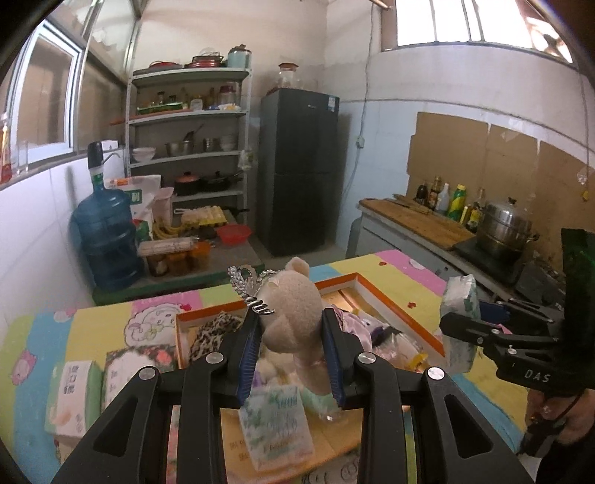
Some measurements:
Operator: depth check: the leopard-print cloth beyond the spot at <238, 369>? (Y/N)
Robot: Y
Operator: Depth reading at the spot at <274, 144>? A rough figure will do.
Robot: About 1645 mm
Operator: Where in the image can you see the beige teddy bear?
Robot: <292, 309>
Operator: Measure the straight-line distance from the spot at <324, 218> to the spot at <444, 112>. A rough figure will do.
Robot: About 1435 mm
